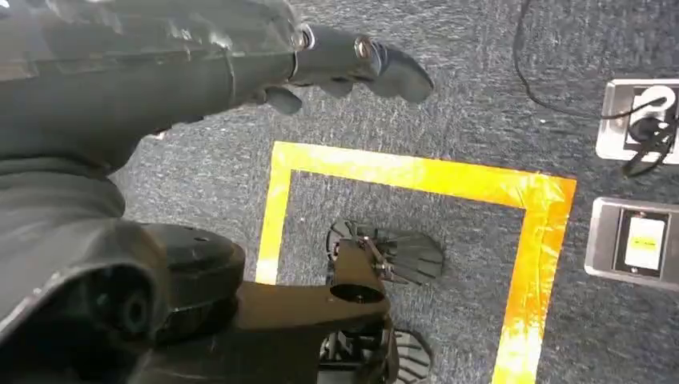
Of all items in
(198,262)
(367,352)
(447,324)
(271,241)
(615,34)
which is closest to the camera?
(198,262)

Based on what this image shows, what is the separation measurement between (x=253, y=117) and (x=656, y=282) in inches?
32.18

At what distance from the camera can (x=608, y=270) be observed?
0.497 m

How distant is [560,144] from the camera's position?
53.0cm

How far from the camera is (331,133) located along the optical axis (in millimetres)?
734

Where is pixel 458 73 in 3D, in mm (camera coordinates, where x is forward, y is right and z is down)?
(605, 201, -213)

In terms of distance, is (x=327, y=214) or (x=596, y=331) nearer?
(x=596, y=331)

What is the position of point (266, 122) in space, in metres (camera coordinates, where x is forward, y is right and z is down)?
(0.822, -0.189, -0.169)

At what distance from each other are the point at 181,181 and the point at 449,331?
80.0cm

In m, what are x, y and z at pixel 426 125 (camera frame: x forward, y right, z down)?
(0.633, 0.150, -0.126)

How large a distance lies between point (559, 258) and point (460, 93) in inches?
12.44

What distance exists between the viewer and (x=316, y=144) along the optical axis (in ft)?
2.464

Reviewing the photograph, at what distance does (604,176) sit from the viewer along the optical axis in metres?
0.503

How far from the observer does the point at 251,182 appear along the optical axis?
84.6cm

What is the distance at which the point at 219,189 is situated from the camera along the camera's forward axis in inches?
35.49

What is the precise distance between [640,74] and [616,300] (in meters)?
0.329

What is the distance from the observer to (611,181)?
0.499 m

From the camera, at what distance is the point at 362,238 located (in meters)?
0.664

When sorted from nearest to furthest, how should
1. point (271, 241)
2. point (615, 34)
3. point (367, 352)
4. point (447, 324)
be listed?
point (367, 352), point (615, 34), point (447, 324), point (271, 241)

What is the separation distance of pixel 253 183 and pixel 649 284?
0.765 meters

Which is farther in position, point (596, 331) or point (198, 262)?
point (596, 331)

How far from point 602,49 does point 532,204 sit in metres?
0.251
